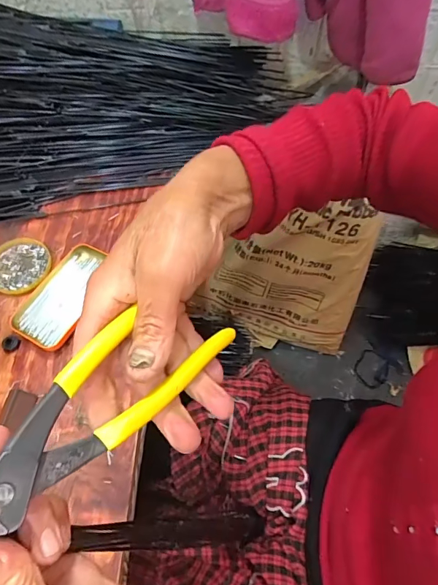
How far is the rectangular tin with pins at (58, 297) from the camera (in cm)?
52.9
